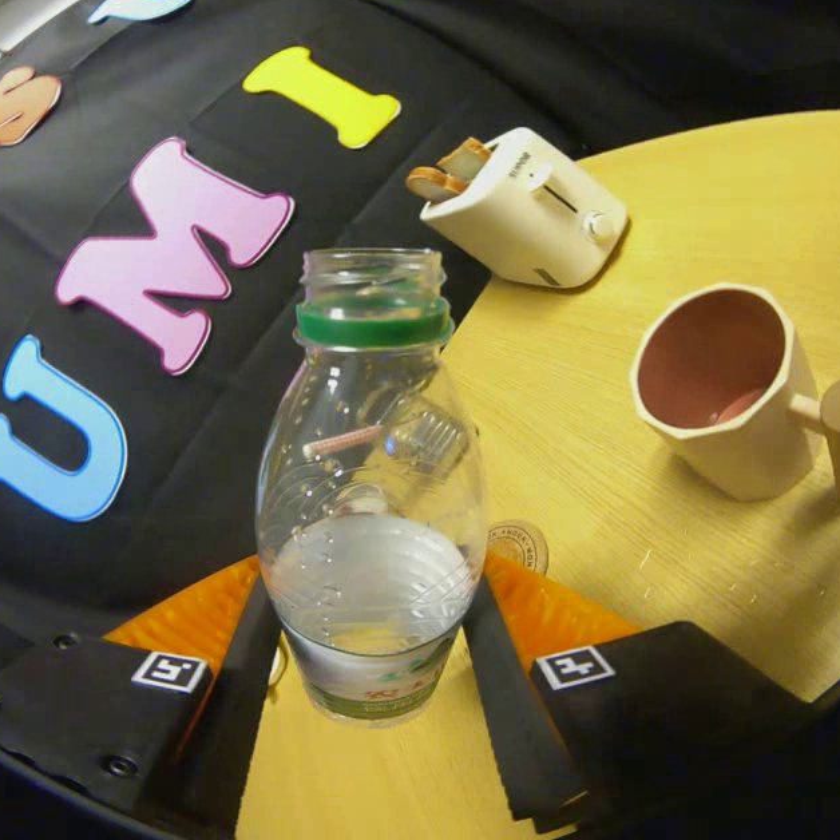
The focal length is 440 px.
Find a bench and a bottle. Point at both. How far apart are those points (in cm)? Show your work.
Bench: pixel (714, 573), depth ≈ 15.0 cm
Bottle: pixel (371, 479), depth ≈ 9.0 cm
Offset across the image ≈ 19.4 cm
Depth offset = 15.0 − 9.0 = 6.0 cm
Total distance = √(offset across the image² + depth offset²) = √(19.4² + 6.0²) = 20.3 cm
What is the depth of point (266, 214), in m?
0.642
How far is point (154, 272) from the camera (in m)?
0.610
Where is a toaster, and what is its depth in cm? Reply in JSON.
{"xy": [527, 209], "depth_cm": 35.7}
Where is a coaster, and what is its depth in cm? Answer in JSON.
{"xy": [516, 543], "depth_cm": 30.3}
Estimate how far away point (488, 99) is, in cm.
73.7
